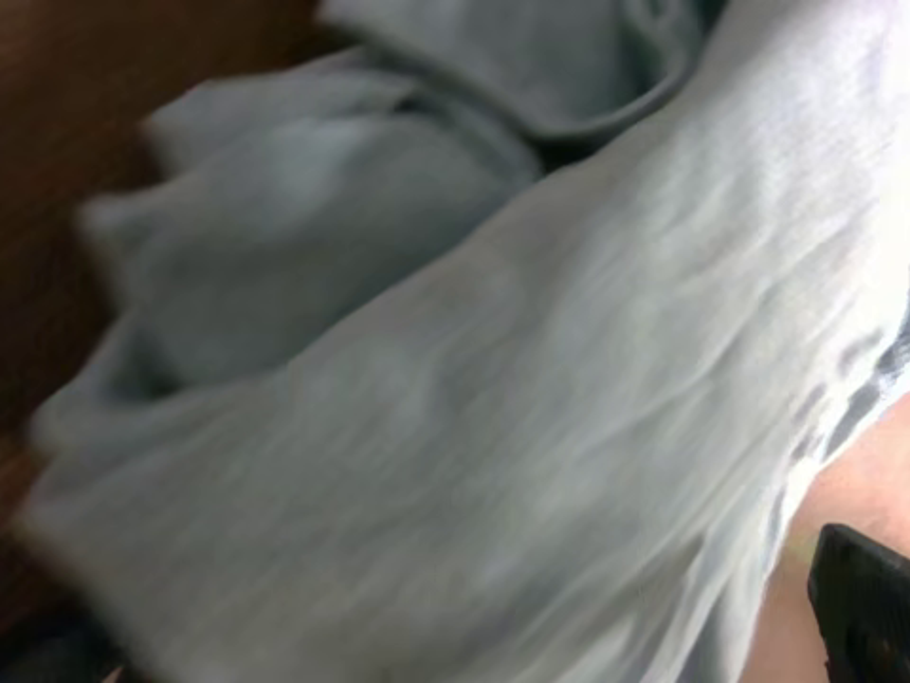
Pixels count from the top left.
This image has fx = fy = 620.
- Where does the cloth at (433, 465) lie vertically with respect to the gripper's line of approach, according to the wrist camera?
Options: 35 mm up | 35 mm down
- 35 mm up
- side-to-side offset of the cloth at (433, 465) from fingertips
(in mm)
- 7 mm left
